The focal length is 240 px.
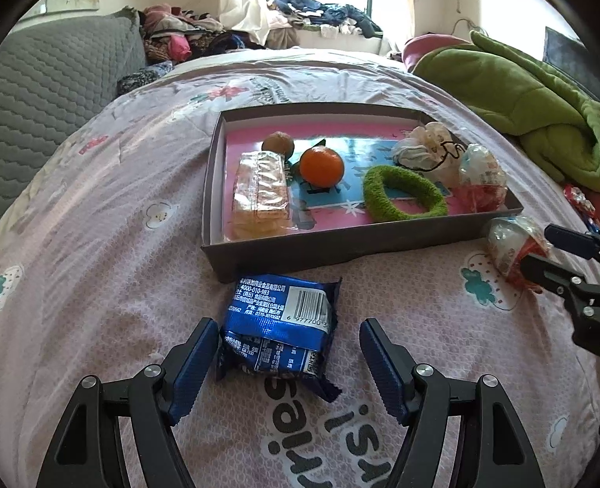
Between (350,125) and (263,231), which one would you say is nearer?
(263,231)

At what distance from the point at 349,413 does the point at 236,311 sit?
7.8cm

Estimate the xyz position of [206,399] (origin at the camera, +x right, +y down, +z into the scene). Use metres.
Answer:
(-0.048, 0.079, 0.099)

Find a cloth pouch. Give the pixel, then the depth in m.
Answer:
(424, 150), 0.222 m

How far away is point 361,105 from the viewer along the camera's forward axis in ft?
0.972

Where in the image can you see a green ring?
(403,193)

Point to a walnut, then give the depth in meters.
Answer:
(280, 143), 0.214 meters

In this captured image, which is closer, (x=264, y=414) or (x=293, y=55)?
(x=264, y=414)

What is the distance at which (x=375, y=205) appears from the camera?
0.573ft

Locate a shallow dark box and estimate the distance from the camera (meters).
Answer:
[334,246], 0.147 meters

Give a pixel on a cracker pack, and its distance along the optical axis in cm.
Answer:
[260,193], 16.1 cm

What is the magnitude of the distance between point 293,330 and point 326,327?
16 millimetres

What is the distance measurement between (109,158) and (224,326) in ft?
1.079

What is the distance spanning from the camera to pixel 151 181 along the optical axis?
213mm

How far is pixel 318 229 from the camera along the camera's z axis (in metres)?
0.180

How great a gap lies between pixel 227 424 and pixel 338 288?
9.7cm

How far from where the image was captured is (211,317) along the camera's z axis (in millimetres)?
131

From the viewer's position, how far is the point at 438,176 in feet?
0.697

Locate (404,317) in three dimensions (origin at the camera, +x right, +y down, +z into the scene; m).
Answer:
(0.064, 0.043, 0.131)

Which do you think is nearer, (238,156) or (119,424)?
(119,424)

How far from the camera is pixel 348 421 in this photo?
0.096 meters

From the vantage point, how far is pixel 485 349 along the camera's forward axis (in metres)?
0.108

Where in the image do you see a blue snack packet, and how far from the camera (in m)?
(280,326), 0.109 m
